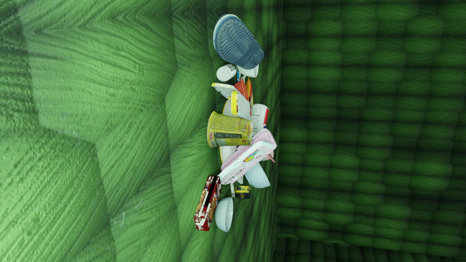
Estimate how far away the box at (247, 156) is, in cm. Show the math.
Edges: (220, 181), (275, 140)
Actual size ~ 19.6 cm
Size in the image = sqrt((275 - 220)**2 + (181 - 140)**2) = 69 px
Focal length ~ 330 px
Depth = focal length * actual size / size in the image = 330 * 19.6 / 69 = 93.7 cm
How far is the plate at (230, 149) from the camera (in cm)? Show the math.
Edges: (230, 97), (222, 163)
Actual size ~ 21.9 cm
Size in the image = sqrt((230 - 222)**2 + (163 - 97)**2) = 66 px
Depth = focal length * actual size / size in the image = 330 * 21.9 / 66 = 109.5 cm
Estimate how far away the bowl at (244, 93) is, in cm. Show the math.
Edges: (234, 84), (250, 114)
Actual size ~ 11.5 cm
Size in the image = sqrt((250 - 234)**2 + (114 - 84)**2) = 34 px
Depth = focal length * actual size / size in the image = 330 * 11.5 / 34 = 111.6 cm
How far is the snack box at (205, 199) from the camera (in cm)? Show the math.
Edges: (216, 176), (199, 230)
Actual size ~ 14.9 cm
Size in the image = sqrt((216 - 199)**2 + (230 - 176)**2) = 57 px
Depth = focal length * actual size / size in the image = 330 * 14.9 / 57 = 86.3 cm
